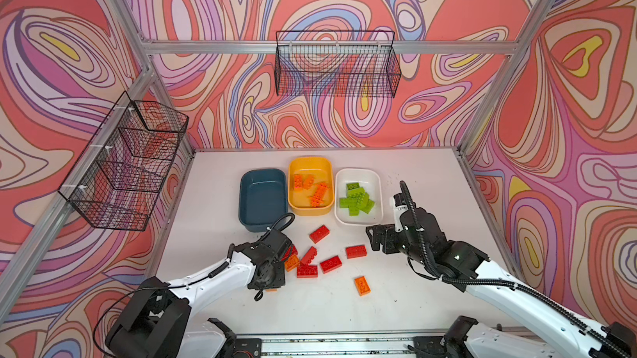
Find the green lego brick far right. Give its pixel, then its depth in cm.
(367, 208), 102.4 cm
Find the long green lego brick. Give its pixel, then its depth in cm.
(344, 203), 104.3 cm
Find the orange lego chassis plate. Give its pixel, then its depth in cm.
(318, 195), 106.1 cm
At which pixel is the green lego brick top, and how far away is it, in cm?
(356, 194), 105.8 cm
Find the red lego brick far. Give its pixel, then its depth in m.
(317, 234), 0.958 m
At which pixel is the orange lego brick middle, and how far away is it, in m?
(362, 286), 0.858 m
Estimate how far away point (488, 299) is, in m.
0.508
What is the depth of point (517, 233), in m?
0.954
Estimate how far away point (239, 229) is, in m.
0.967
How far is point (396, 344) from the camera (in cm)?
77.7
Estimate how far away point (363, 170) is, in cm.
109.4
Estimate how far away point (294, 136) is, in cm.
124.0
